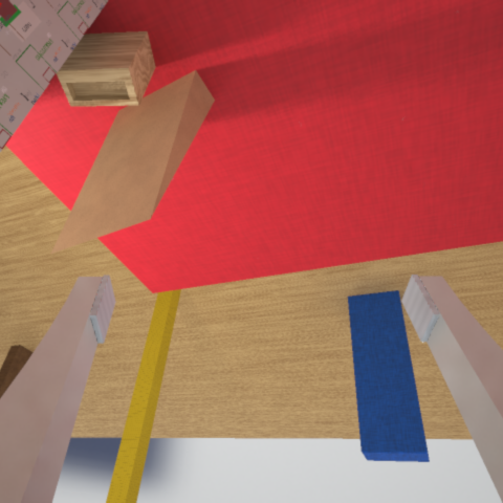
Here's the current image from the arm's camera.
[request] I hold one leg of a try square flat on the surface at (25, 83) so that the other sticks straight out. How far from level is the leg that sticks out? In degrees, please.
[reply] 0
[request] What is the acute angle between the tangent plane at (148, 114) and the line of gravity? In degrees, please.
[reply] 0
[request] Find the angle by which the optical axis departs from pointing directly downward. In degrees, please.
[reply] 52
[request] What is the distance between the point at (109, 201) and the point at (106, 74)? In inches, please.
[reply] 4.7
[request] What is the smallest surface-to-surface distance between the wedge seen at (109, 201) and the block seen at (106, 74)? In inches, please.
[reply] 0.9
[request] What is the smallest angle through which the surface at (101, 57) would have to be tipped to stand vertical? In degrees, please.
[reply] 0
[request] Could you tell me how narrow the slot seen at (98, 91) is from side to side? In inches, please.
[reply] 0.7
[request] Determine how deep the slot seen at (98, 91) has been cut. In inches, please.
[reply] 0.4
